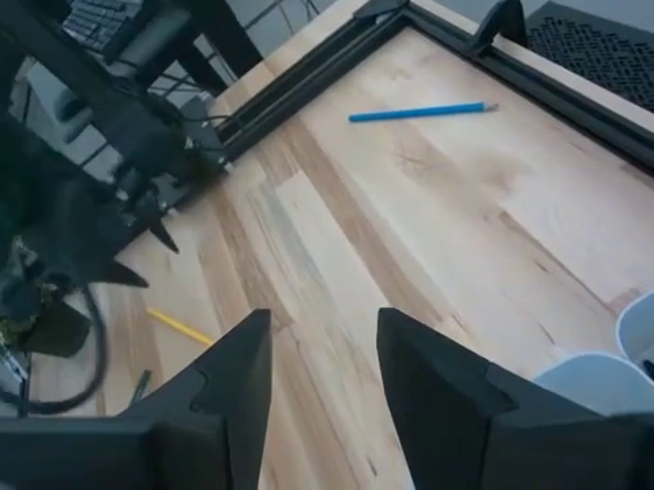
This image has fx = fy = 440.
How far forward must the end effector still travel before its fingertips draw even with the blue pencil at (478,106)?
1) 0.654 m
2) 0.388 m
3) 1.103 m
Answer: 2
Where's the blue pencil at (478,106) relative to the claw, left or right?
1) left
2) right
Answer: 2
